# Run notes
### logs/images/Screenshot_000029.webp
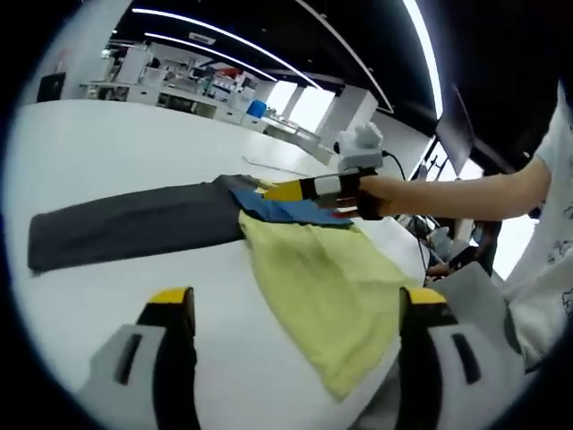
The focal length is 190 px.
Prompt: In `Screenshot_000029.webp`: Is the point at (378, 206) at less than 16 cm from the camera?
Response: no

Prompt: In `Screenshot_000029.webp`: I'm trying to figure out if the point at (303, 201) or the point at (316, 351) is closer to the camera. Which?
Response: point at (316, 351)

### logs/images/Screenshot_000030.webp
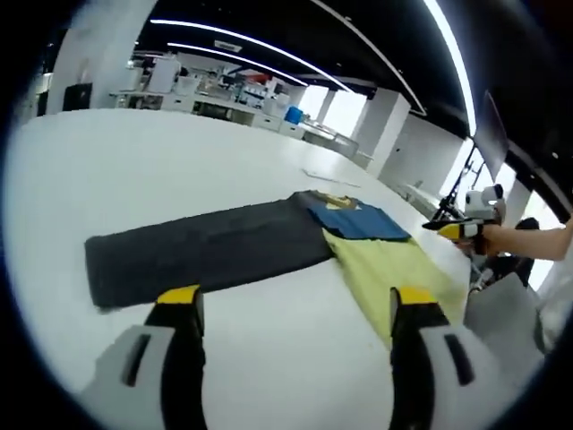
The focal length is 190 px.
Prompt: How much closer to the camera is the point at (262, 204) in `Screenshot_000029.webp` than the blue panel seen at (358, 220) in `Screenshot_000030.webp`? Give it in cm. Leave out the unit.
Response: 6.8

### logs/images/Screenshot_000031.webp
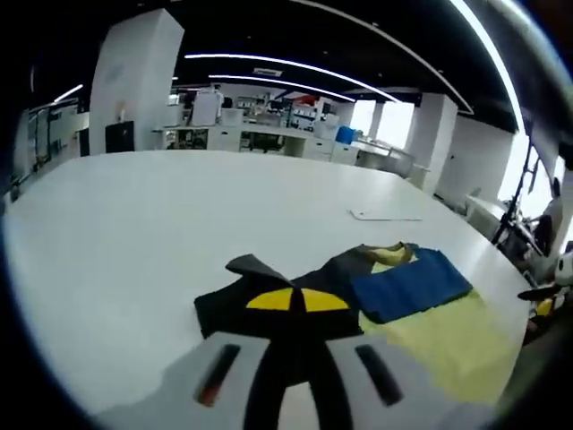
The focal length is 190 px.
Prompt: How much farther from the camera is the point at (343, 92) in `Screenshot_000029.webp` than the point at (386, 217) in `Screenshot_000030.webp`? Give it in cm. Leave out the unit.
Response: 367.7

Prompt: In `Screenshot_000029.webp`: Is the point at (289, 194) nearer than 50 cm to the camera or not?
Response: yes

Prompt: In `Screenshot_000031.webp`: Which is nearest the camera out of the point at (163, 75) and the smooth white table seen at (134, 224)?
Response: smooth white table seen at (134, 224)

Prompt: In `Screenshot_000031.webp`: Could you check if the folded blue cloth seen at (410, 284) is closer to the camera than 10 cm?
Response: no

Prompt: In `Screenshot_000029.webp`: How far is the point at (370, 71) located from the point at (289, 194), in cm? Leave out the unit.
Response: 409.5

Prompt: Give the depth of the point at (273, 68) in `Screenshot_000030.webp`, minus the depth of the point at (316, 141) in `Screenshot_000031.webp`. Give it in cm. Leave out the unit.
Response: 301.1

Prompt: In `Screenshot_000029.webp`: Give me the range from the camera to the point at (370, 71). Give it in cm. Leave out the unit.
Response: 284.4

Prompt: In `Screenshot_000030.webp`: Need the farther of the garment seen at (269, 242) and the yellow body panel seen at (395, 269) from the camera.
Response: yellow body panel

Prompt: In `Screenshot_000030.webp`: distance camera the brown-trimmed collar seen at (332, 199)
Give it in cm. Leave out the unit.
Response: 45.7

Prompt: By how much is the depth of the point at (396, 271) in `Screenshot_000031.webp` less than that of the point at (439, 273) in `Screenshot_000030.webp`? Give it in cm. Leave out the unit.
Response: 7.3

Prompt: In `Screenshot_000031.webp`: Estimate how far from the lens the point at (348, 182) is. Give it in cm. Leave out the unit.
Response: 74.6

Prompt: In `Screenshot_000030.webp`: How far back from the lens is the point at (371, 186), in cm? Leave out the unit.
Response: 87.1

